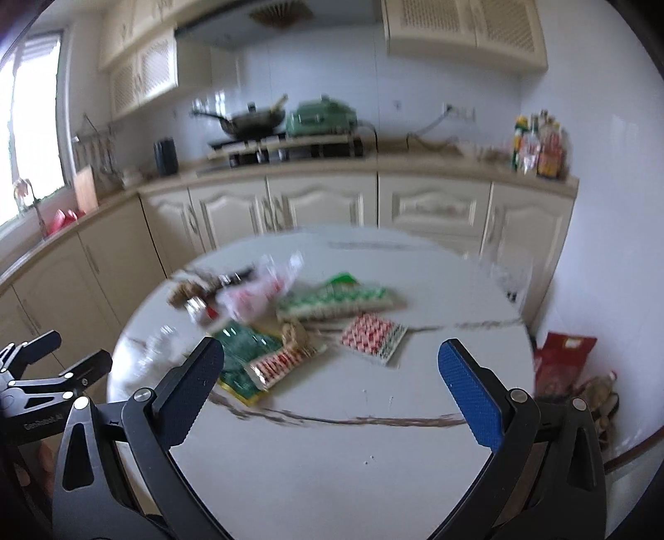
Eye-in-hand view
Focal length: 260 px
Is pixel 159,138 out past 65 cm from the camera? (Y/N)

Y

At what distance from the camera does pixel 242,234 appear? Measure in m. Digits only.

1.048

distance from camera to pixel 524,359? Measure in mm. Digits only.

212

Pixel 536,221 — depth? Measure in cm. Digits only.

72.8

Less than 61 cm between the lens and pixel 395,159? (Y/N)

N

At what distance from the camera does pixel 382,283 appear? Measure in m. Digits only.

0.362

